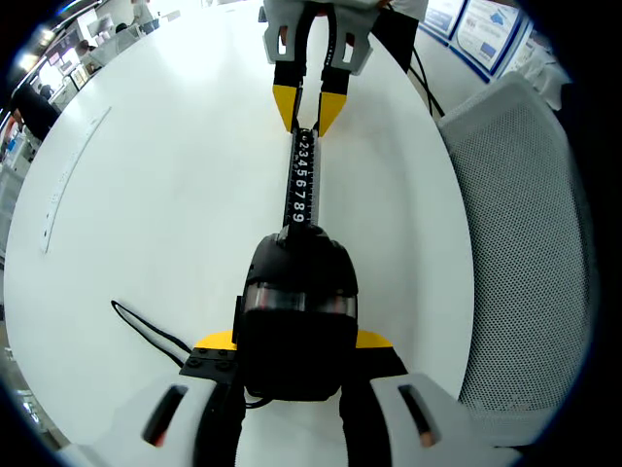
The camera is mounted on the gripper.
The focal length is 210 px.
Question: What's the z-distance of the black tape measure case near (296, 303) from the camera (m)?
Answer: Approximately 0.066 meters.

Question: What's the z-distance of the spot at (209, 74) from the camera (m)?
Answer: Approximately 0.221 meters.

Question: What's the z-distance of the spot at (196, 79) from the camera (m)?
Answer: Approximately 0.216 meters.

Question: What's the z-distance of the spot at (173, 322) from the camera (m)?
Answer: Approximately 0.125 meters.

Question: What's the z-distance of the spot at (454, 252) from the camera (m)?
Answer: Approximately 0.163 meters.

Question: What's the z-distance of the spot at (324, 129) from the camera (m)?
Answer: Approximately 0.166 meters.

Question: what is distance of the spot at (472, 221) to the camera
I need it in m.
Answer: It's 0.187 meters away.

